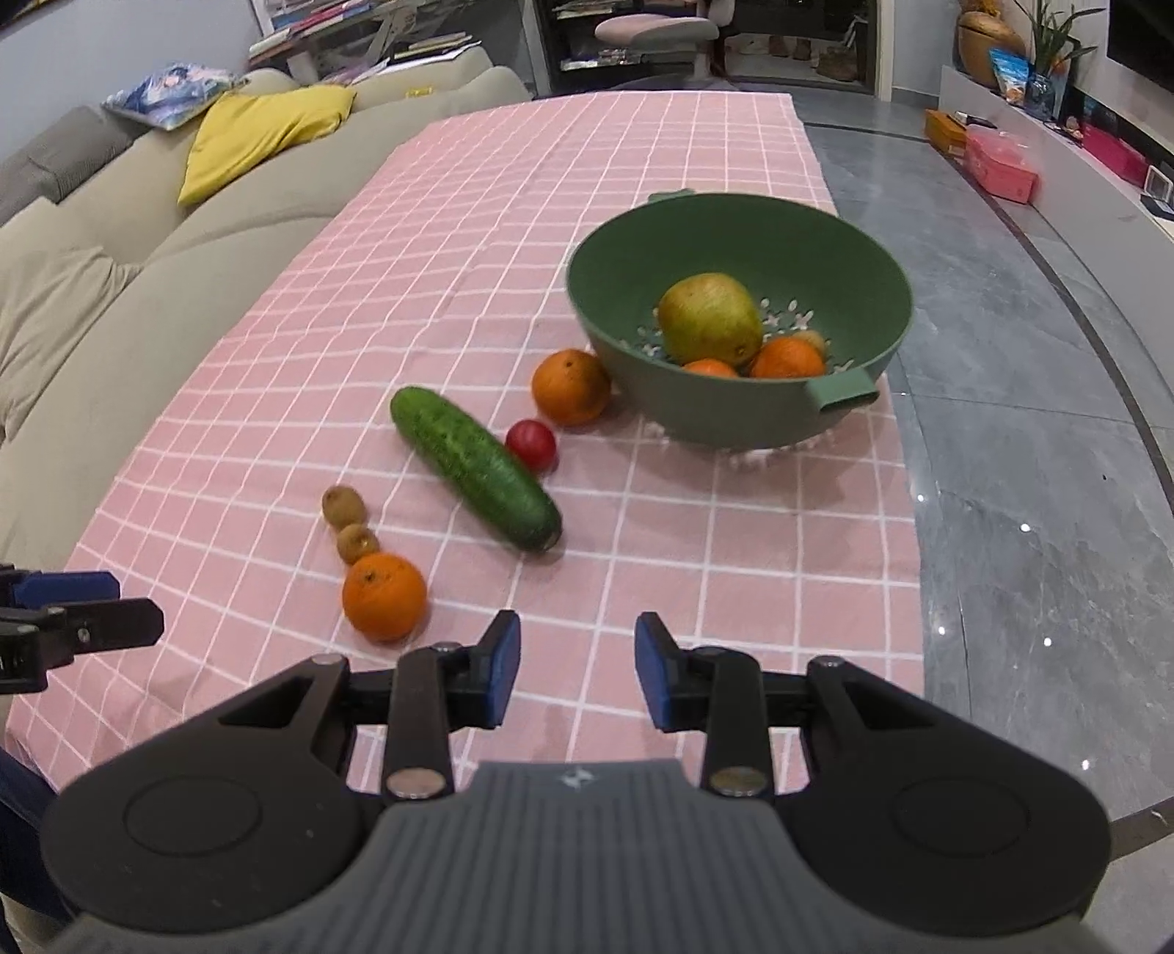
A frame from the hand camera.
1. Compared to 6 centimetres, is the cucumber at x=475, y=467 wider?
Nope
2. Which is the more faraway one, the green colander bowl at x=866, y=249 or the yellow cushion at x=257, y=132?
The yellow cushion
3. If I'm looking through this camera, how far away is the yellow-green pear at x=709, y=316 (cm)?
Roughly 29.3 centimetres
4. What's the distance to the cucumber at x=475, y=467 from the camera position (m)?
Roughly 0.280 metres
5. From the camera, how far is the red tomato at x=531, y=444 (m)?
Roughly 0.304 metres
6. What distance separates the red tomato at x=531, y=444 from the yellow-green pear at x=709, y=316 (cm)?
Roughly 12.4 centimetres
